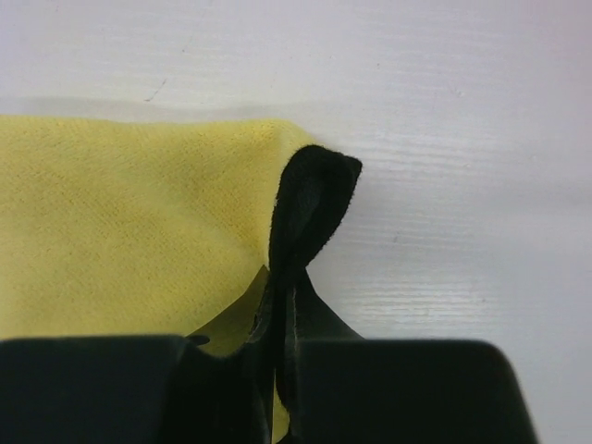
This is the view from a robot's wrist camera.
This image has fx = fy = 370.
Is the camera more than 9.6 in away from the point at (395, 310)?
No.
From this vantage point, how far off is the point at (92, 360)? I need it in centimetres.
3.3
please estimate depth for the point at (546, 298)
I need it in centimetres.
16.1
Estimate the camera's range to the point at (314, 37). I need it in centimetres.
14.4
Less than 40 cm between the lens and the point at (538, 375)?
Yes.
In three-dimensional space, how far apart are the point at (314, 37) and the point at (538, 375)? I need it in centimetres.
17.8
